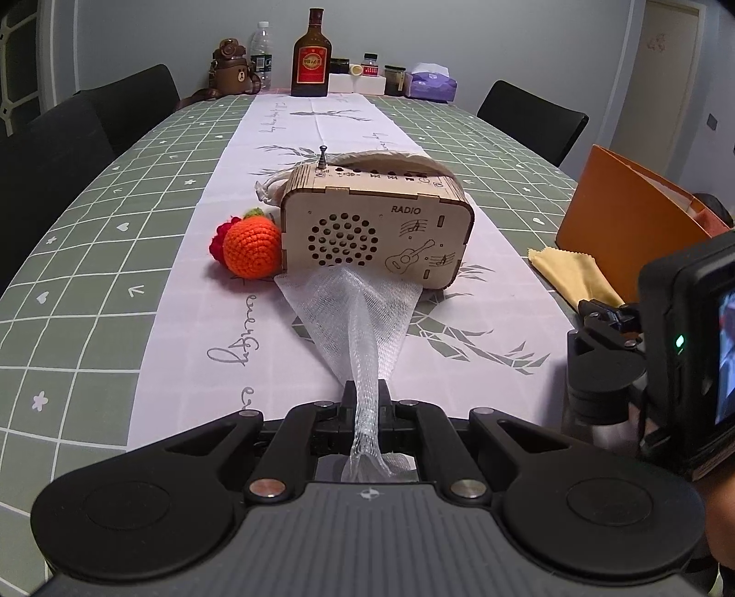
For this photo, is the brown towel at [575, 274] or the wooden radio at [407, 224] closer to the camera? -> the wooden radio
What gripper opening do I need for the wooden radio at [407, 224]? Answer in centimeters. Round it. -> about 6 cm
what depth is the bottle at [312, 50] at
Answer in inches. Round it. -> about 27 in
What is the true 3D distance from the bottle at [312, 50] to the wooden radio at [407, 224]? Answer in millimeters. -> about 786 mm
